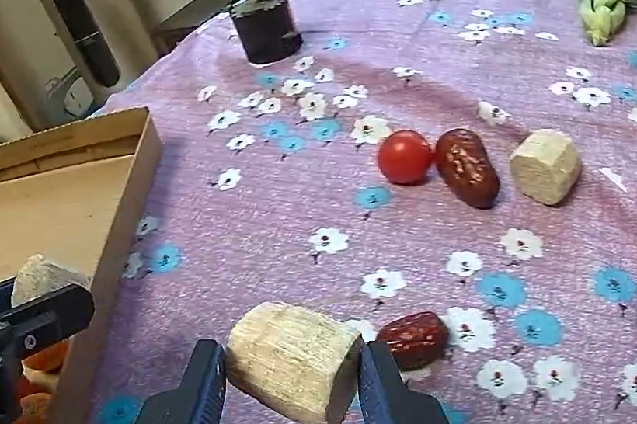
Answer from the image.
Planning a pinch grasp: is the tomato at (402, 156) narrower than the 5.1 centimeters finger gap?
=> yep
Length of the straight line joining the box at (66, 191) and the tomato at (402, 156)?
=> 27 centimeters
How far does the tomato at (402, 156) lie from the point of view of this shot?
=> 26 centimeters
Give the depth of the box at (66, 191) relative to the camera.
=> 37 centimeters
